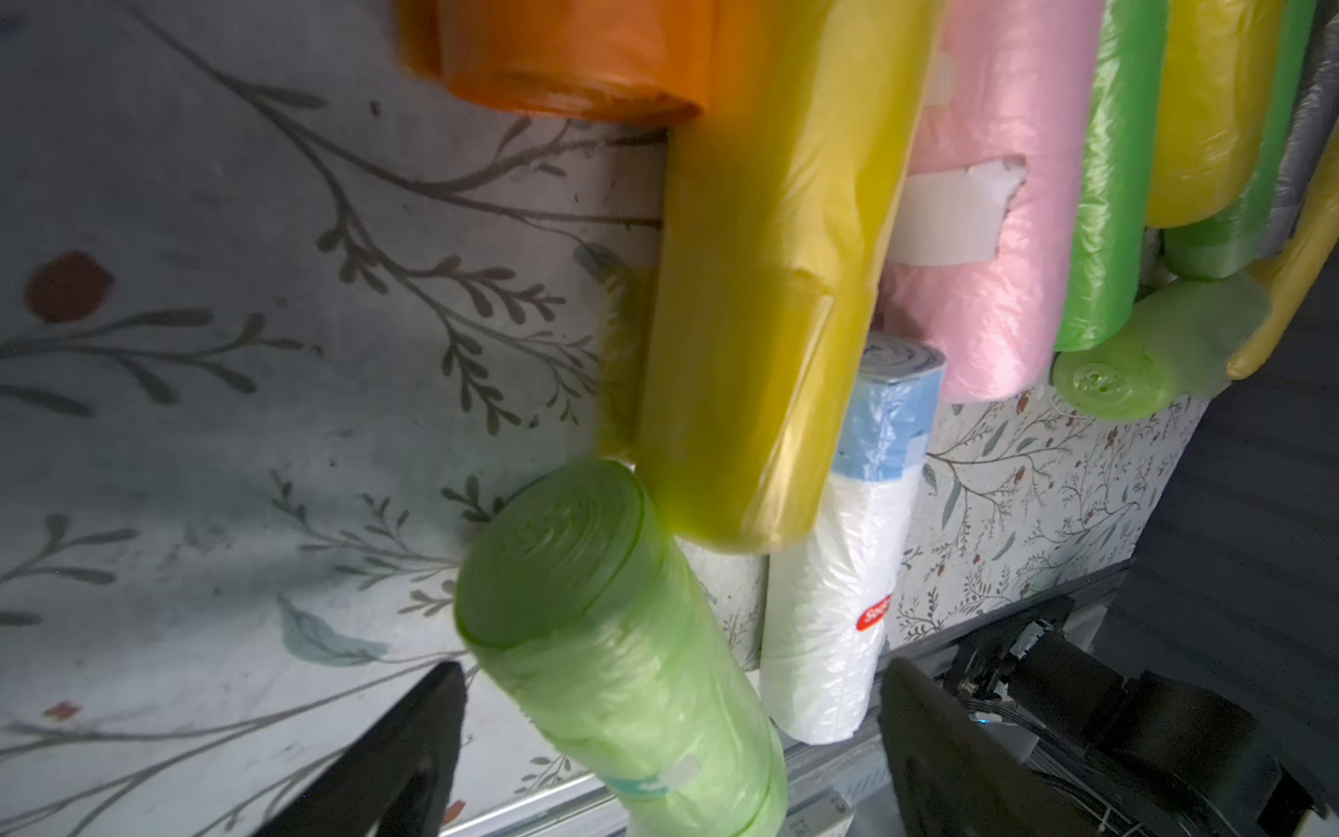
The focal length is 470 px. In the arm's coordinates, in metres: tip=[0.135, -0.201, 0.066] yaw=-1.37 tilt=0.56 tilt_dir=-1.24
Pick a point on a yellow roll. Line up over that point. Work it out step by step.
Yellow roll: pixel (783, 181)
Going straight down, the gripper lands at: (657, 666)
Gap right in the image ~ 0.029 m
Gap up in the image ~ 0.087 m
Image right, in the arm's axes = (cos(yaw), sin(yaw)) = (cos(-1.37), sin(-1.37)) = (0.199, -0.980)
Image up, in the arm's axes = (-sin(yaw), cos(yaw)) = (0.980, 0.199)
Move = gap right * image right + gap up * image up = 0.029 * (0.199, -0.980) + 0.087 * (0.980, 0.199) = (0.091, -0.011) m
New position = tip + move = (0.135, -0.201) + (0.091, -0.011) = (0.226, -0.212) m
Distance to move = sqrt(0.091**2 + (-0.011)**2) = 0.092 m
Lined up already (within 0.02 m)? 0.092 >= 0.02, so no
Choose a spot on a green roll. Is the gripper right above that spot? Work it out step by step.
Green roll: pixel (588, 629)
Going straight down, the gripper lands at: (657, 666)
Gap right in the image ~ -0.013 m
Gap up in the image ~ 0.016 m
Image right, in the arm's axes = (cos(yaw), sin(yaw)) = (cos(-1.37), sin(-1.37)) = (0.199, -0.980)
Image up, in the arm's axes = (-sin(yaw), cos(yaw)) = (0.980, 0.199)
Move = gap right * image right + gap up * image up = -0.013 * (0.199, -0.980) + 0.016 * (0.980, 0.199) = (0.013, 0.016) m
New position = tip + move = (0.135, -0.201) + (0.013, 0.016) = (0.148, -0.185) m
Distance to move = sqrt(0.013**2 + 0.016**2) = 0.021 m
Lined up (within 0.02 m)? 0.021 >= 0.02, so no
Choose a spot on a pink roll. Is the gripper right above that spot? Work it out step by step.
Pink roll: pixel (1011, 85)
Going straight down, the gripper lands at: (657, 666)
Gap right in the image ~ 0.091 m
Gap up in the image ~ 0.106 m
Image right, in the arm's axes = (cos(yaw), sin(yaw)) = (cos(-1.37), sin(-1.37)) = (0.199, -0.980)
Image up, in the arm's axes = (-sin(yaw), cos(yaw)) = (0.980, 0.199)
Move = gap right * image right + gap up * image up = 0.091 * (0.199, -0.980) + 0.106 * (0.980, 0.199) = (0.122, -0.068) m
New position = tip + move = (0.135, -0.201) + (0.122, -0.068) = (0.257, -0.269) m
Distance to move = sqrt(0.122**2 + (-0.068)**2) = 0.140 m
Lined up (within 0.02 m)? 0.140 >= 0.02, so no
